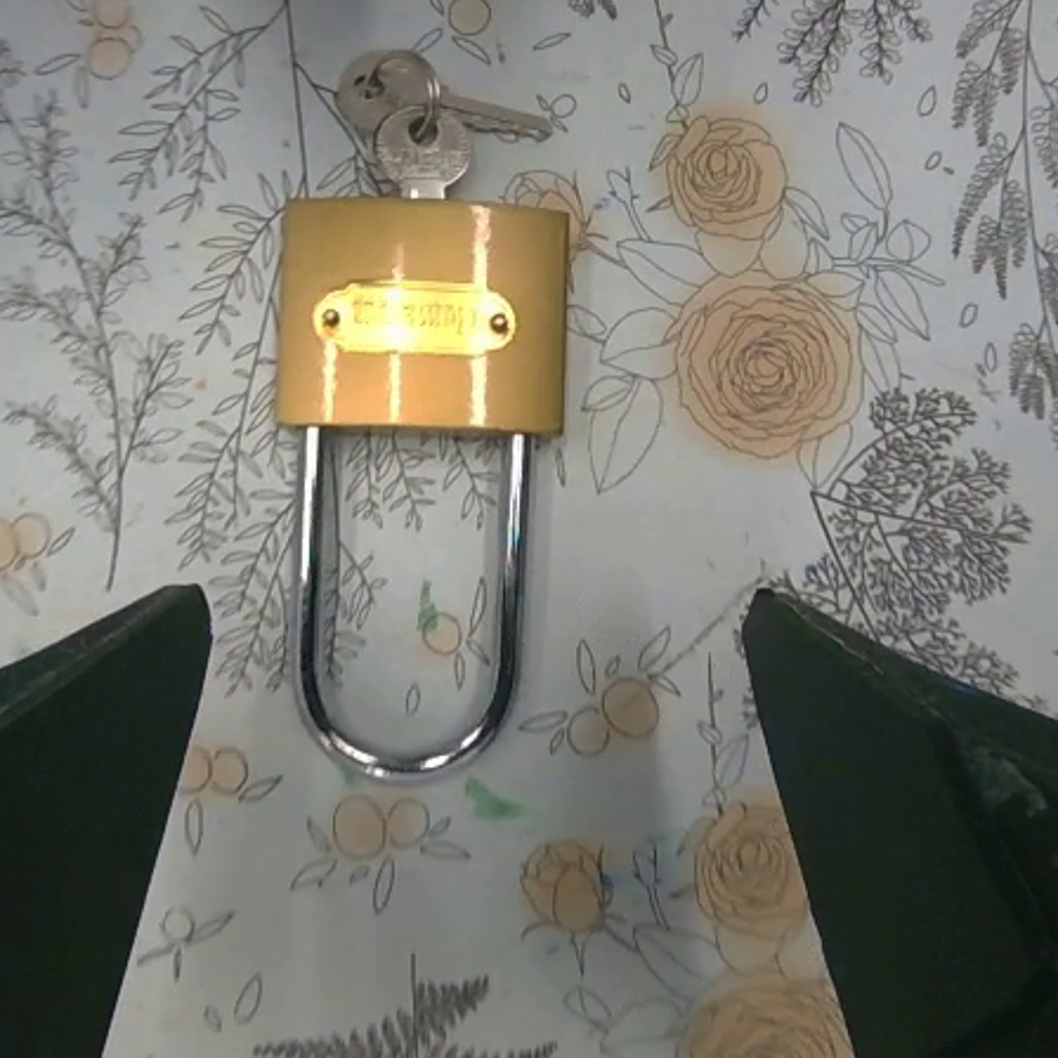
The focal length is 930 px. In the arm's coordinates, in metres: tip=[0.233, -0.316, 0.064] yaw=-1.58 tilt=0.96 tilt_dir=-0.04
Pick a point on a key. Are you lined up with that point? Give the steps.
Key: pixel (423, 166)
Where the gripper would land if it went straight down: (473, 603)
Offset right in the image ≈ -0.011 m
Offset up in the image ≈ 0.089 m
Image right, in the arm's axes = (cos(yaw), sin(yaw)) = (cos(-1.58), sin(-1.58)) = (-0.009, -1.000)
Image up, in the arm's axes = (-sin(yaw), cos(yaw)) = (1.000, -0.009)
Move = offset right * image right + offset up * image up = -0.011 * (-0.009, -1.000) + 0.089 * (1.000, -0.009) = (0.089, 0.010) m
Goal = tip + move = (0.233, -0.316) + (0.089, 0.010) = (0.322, -0.306) m
Length of the move = sqrt(0.089^2 + 0.010^2) = 0.090 m
Lined up (within 0.02 m)? 0.090 >= 0.02, so no
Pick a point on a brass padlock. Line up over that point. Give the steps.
Brass padlock: pixel (423, 308)
Where the gripper would land if it went straight down: (473, 603)
Offset right in the image ≈ -0.011 m
Offset up in the image ≈ 0.057 m
Image right, in the arm's axes = (cos(yaw), sin(yaw)) = (cos(-1.58), sin(-1.58)) = (-0.009, -1.000)
Image up, in the arm's axes = (-sin(yaw), cos(yaw)) = (1.000, -0.009)
Move = offset right * image right + offset up * image up = -0.011 * (-0.009, -1.000) + 0.057 * (1.000, -0.009) = (0.057, 0.010) m
Goal = tip + move = (0.233, -0.316) + (0.057, 0.010) = (0.290, -0.306) m
Length of the move = sqrt(0.057^2 + 0.010^2) = 0.058 m
Lined up before moving (within 0.02 m)? 0.058 >= 0.02, so no
